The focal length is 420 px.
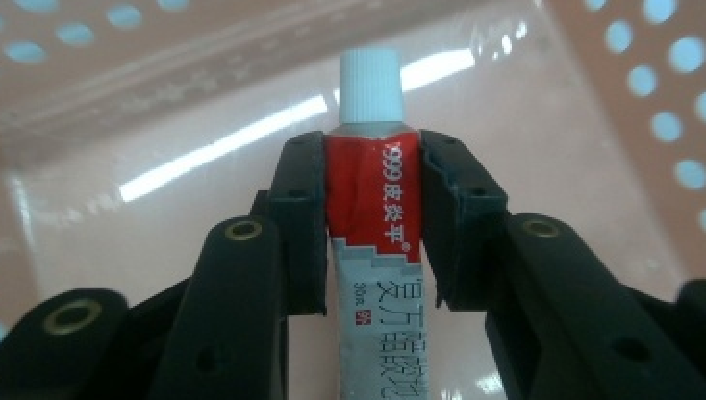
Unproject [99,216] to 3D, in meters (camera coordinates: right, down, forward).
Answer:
(-0.083, 0.005, 0.136)

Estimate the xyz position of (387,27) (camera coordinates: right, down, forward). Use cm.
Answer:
(1.2, -6.0, 14.5)

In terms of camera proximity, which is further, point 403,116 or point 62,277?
point 62,277

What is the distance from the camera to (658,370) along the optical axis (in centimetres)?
4.9

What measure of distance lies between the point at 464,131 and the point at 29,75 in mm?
139

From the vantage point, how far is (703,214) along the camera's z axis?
0.395 feet

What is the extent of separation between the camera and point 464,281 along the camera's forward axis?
8.5 centimetres

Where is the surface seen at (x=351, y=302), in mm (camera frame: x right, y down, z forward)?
(0, 24, 96)

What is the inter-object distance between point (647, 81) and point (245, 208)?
127 millimetres

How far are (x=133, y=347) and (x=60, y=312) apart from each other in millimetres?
12

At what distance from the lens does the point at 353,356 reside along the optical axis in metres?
0.098

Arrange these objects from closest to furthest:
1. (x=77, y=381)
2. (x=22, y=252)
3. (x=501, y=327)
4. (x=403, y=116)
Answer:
(x=77, y=381) → (x=501, y=327) → (x=403, y=116) → (x=22, y=252)

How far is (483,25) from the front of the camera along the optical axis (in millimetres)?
145

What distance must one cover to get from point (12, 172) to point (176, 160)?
5.4 centimetres

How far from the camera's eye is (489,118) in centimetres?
14.2

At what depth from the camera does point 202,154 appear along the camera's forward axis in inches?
5.46

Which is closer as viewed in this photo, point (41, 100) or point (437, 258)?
point (437, 258)

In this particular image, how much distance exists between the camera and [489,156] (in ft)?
0.461

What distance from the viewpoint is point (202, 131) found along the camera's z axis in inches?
5.49

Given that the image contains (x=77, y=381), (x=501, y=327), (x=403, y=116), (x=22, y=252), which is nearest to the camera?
(x=77, y=381)

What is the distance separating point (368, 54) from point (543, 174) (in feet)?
0.241

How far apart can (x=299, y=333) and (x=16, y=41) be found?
0.383 ft

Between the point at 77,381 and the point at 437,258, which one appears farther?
the point at 437,258
